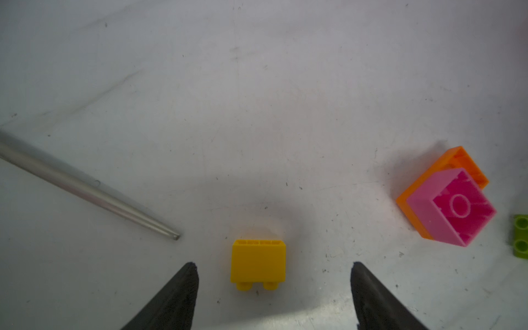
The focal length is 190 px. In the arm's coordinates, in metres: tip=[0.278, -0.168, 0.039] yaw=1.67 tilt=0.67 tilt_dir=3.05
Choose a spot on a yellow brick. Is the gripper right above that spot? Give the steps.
Yellow brick: pixel (258, 263)
Where the gripper would land: (271, 264)
Error right in the picture ≈ -0.007 m
Error up in the picture ≈ 0.001 m
Picture right, in the arm's axes = (cos(yaw), sin(yaw)) = (cos(1.67), sin(1.67)) = (-0.099, 0.995)
Picture up, in the arm's axes = (-sin(yaw), cos(yaw)) = (-0.995, -0.099)
Move = error right * picture right + error up * picture up = -0.007 * (-0.099, 0.995) + 0.001 * (-0.995, -0.099) = (0.000, -0.007) m
New position = tip + move = (0.278, -0.168) + (0.000, -0.007) = (0.278, -0.175) m
Length of the move = sqrt(0.000^2 + (-0.007)^2) = 0.007 m
Lined up (within 0.02 m)? 0.007 < 0.02, so yes
